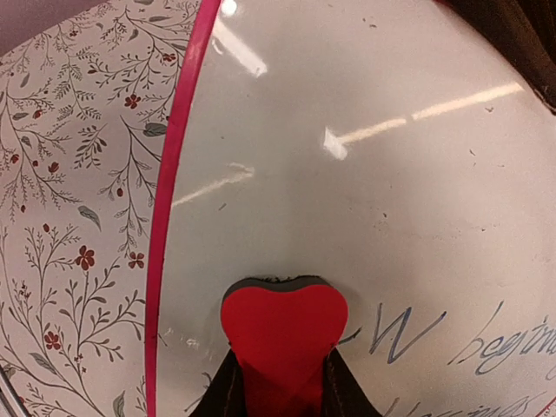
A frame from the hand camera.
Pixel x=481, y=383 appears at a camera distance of 5.1 inches.
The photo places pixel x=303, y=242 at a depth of 3.8 inches.
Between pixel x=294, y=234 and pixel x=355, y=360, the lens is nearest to pixel x=294, y=234.
